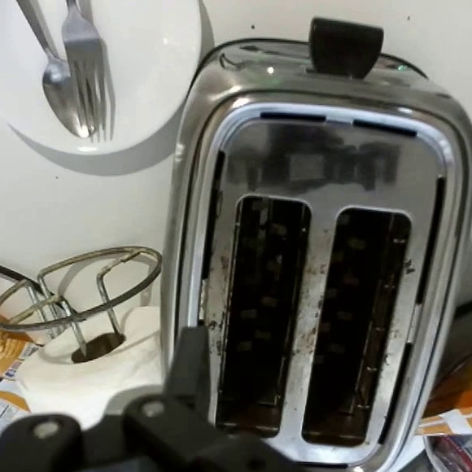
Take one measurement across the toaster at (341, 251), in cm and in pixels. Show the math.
Actual size ≈ 14.5 cm
Opposite edges: (170, 222), (457, 272)
Apparent size = sqrt((457 - 170)^2 + (272 - 222)^2) = 291 px
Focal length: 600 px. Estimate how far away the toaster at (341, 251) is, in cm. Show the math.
Depth = focal length * actual size / apparent size = 600 * 14.5 / 291 = 29.9 cm
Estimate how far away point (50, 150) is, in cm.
45.3
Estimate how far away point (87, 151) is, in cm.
44.1
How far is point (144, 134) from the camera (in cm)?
43.8
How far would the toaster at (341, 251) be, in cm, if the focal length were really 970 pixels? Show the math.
Depth = focal length * actual size / apparent size = 970 * 14.5 / 291 = 48.3 cm
